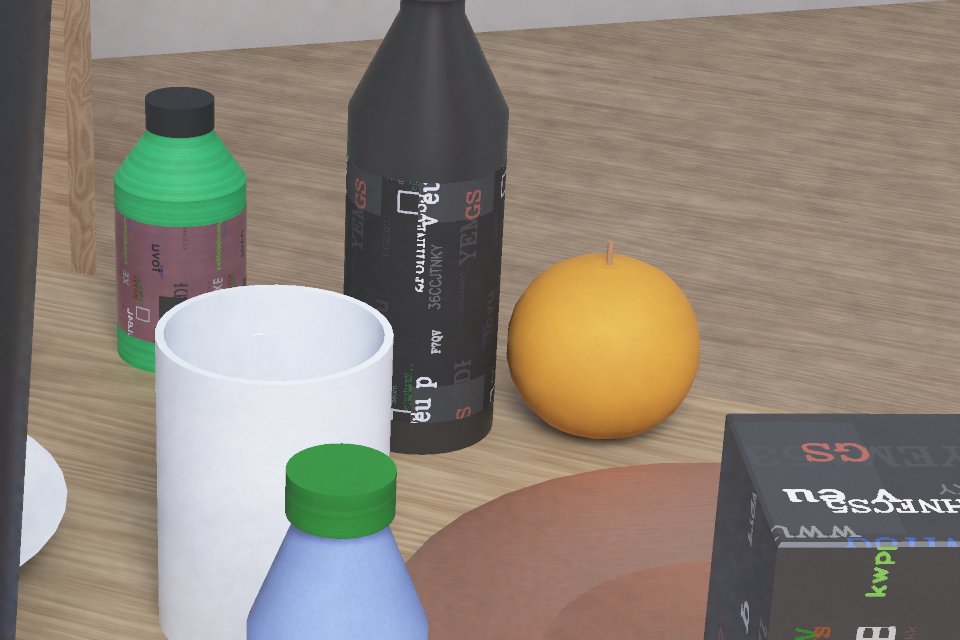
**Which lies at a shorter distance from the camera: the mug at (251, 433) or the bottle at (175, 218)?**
the mug

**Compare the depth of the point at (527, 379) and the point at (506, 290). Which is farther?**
the point at (506, 290)

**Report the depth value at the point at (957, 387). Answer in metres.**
about 2.893 m

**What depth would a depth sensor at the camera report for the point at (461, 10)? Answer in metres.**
about 0.926 m

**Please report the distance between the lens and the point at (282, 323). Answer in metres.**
about 0.854 m

